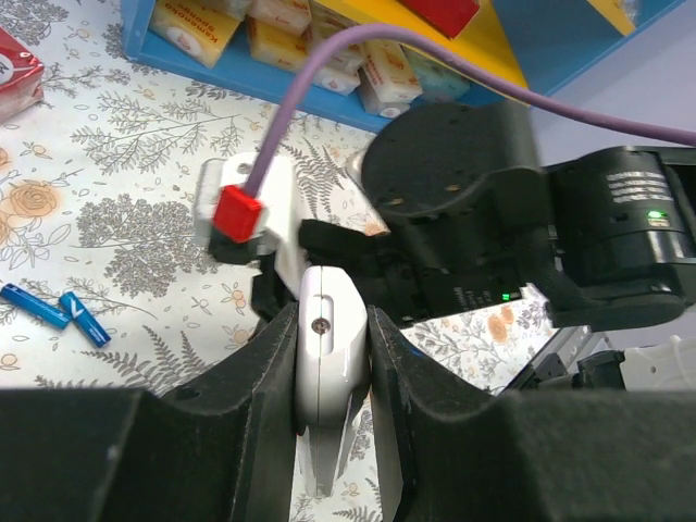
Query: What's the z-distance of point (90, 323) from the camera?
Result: 0.29 m.
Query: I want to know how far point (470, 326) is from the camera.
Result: 0.55 m.
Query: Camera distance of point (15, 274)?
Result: 0.28 m.
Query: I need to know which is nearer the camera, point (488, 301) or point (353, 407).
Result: Point (353, 407).
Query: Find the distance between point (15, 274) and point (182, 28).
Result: 0.27 m.
